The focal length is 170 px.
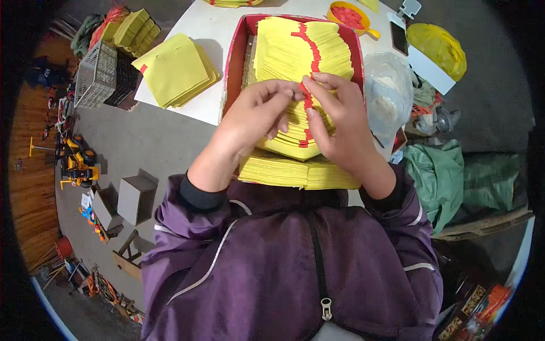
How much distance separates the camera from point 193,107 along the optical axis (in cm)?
39.4

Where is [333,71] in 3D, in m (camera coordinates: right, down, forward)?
(0.107, -0.182, 0.272)

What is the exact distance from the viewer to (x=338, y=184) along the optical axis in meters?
0.29

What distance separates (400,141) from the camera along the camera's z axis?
2.151 feet

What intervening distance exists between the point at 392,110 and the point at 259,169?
396 millimetres

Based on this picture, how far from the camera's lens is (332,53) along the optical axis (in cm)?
27.4

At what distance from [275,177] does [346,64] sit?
26.0 cm

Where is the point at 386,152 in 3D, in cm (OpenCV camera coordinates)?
(31.9, -4.9, 42.8)

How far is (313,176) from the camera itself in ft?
0.94

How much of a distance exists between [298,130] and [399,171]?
208mm

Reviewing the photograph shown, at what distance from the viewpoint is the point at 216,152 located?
197 mm

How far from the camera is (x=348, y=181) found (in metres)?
0.28

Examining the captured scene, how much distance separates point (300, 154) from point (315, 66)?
166 mm

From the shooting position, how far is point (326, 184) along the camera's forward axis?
287 mm

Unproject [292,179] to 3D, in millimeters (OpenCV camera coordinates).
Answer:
(27, 16, 285)

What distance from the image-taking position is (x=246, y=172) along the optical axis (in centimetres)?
28.2
